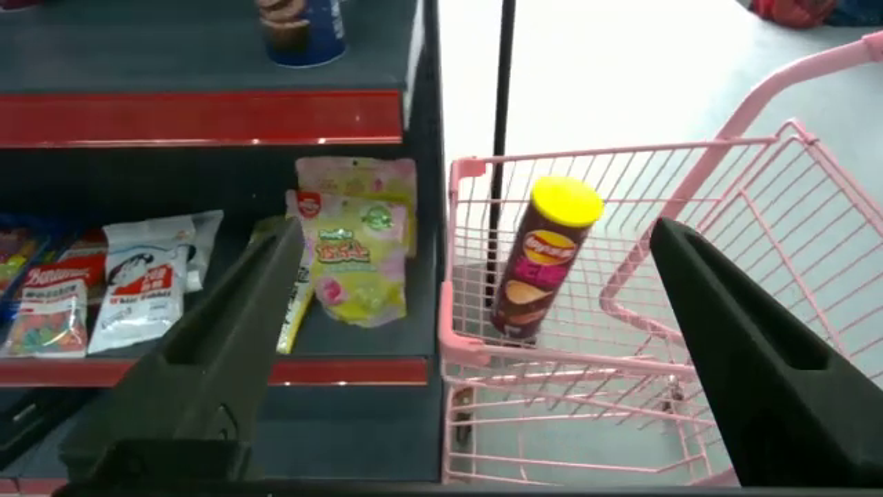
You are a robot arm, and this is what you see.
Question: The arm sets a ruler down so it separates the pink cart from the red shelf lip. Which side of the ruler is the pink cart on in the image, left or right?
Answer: right

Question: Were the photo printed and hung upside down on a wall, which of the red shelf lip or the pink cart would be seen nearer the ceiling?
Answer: the pink cart

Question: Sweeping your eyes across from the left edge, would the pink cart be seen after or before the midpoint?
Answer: after

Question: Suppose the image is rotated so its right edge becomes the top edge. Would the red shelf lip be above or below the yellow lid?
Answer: below

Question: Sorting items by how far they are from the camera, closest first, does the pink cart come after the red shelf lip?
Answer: yes

